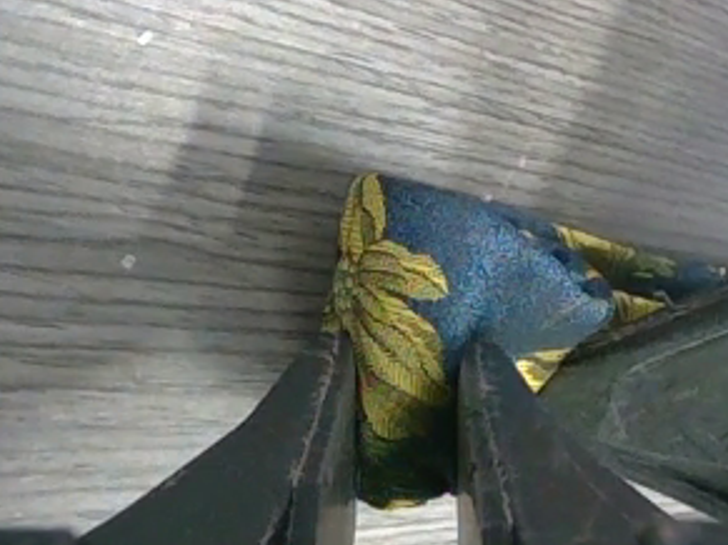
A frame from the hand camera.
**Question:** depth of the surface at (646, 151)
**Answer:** 203 mm

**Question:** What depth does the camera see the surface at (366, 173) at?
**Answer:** 152 mm

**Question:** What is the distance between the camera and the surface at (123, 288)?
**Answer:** 149 mm

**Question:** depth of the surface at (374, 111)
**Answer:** 164 mm

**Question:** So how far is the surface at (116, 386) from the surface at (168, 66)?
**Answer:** 45 mm

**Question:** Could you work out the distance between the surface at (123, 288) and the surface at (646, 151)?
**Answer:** 105 mm

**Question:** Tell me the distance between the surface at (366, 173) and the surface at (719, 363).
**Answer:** 62 mm

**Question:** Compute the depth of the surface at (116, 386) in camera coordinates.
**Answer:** 153 mm

